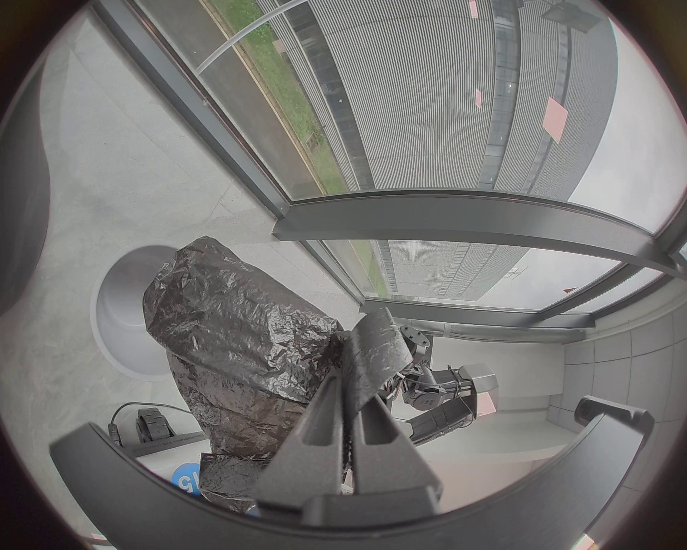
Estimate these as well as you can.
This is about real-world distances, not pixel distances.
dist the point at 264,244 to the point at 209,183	317 mm
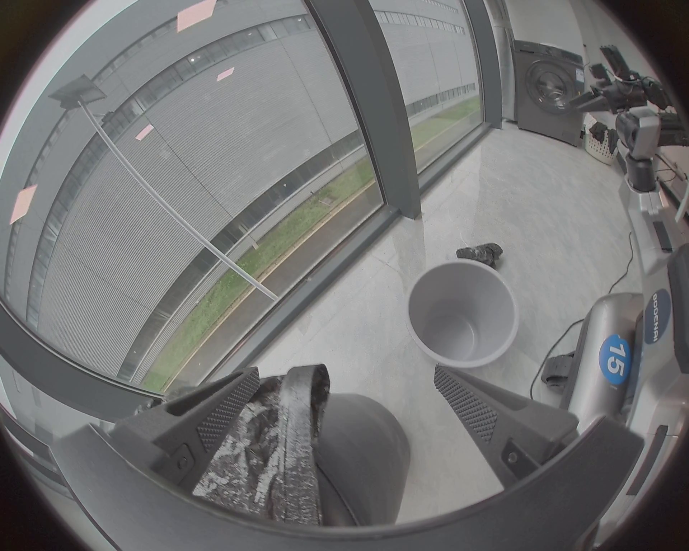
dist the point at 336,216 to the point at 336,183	132 mm
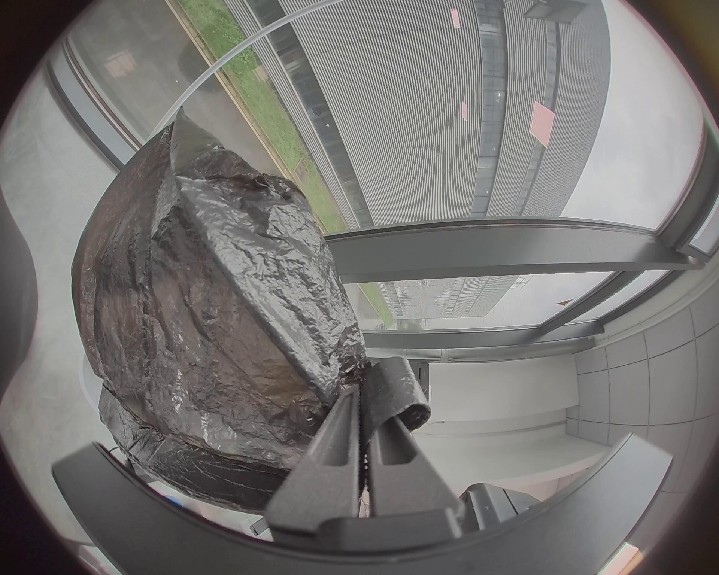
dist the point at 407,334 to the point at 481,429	1735 mm
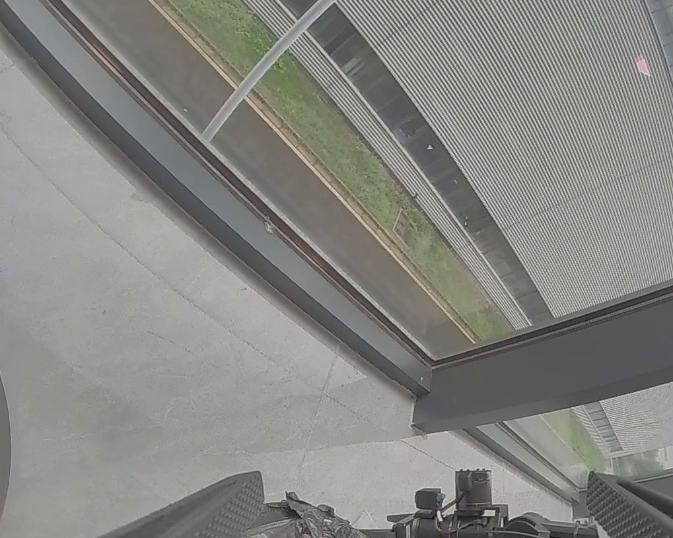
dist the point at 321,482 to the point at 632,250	697 mm
